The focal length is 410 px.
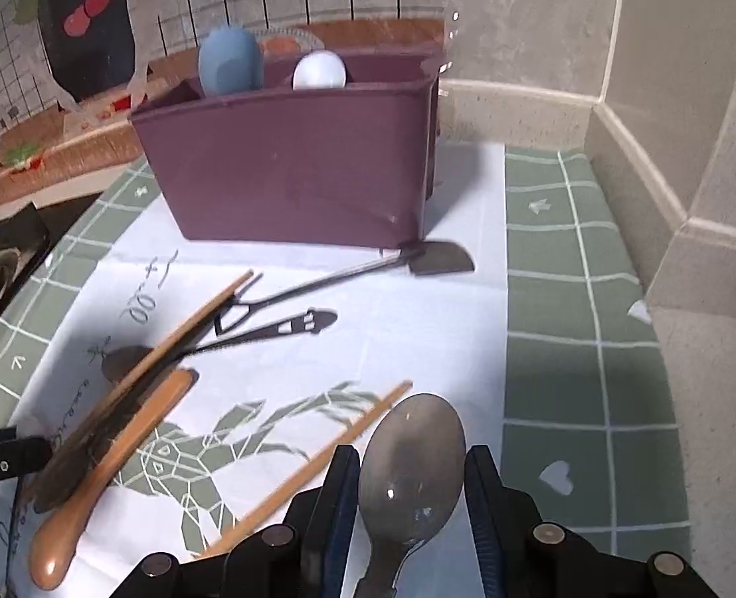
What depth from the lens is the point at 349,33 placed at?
1.035ft

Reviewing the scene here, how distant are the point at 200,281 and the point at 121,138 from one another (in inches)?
12.56

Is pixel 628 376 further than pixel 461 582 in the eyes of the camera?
Yes

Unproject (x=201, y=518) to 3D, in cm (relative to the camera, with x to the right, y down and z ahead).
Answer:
(-7.4, 8.9, 14.5)

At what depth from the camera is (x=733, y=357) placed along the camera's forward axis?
0.555ft

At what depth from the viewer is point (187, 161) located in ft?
0.745

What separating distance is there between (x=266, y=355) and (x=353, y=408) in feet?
0.183

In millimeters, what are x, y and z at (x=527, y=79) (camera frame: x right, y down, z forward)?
(135, -204, 312)

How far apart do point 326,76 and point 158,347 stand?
7.32 inches

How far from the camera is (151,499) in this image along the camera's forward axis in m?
0.152

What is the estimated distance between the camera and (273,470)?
159 millimetres

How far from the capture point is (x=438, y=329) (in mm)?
203

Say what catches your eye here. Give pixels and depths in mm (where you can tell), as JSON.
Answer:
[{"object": "wooden chopstick", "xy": [296, 481]}, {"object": "purple utensil holder", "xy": [294, 168], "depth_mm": 219}, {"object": "large grey spoon", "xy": [410, 474], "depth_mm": 107}]

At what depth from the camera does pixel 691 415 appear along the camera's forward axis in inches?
5.91

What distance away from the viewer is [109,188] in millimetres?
345

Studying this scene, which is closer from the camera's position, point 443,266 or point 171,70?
point 443,266

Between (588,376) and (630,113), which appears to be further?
(630,113)

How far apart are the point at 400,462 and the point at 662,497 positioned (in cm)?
11.5
